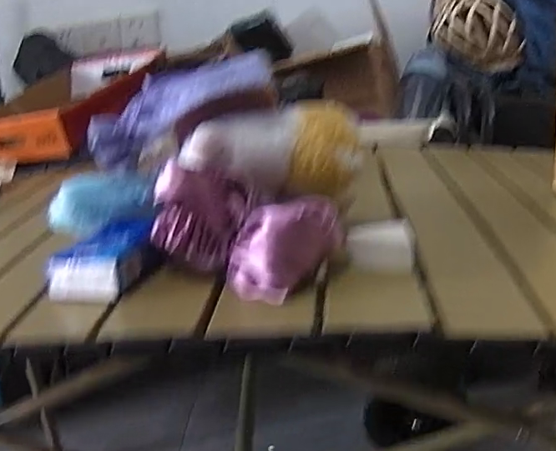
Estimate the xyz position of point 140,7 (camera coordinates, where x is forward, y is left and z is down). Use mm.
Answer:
(1325, 305, -509)

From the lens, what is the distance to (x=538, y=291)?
1.097 feet

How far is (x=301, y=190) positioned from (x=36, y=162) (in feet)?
2.17

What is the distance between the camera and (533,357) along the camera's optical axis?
280mm

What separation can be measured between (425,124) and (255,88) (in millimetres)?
519

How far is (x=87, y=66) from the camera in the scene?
119.6cm

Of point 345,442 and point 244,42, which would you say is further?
point 244,42

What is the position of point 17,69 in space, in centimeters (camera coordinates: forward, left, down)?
(129.2, 57.6, -38.3)

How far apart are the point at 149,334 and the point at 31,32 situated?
127.5cm

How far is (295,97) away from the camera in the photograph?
2.832ft

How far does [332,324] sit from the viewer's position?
0.30 meters

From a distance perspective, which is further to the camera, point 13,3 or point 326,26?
point 13,3

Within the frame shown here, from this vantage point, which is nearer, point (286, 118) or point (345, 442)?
point (286, 118)

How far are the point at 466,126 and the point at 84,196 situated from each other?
53.8 cm

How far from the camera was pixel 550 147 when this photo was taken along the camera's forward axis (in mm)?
919

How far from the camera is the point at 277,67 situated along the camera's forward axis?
3.124 feet

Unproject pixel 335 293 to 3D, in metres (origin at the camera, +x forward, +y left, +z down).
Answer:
(0.340, -0.031, 0.037)

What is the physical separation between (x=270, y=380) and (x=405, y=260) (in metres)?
0.88

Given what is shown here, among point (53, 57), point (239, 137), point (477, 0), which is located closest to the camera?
point (239, 137)

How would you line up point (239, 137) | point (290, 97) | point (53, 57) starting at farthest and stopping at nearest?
point (53, 57) → point (290, 97) → point (239, 137)

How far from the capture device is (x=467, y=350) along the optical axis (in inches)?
11.22

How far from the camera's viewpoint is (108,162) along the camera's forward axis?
42.2 centimetres

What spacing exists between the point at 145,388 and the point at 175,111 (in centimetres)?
93.5
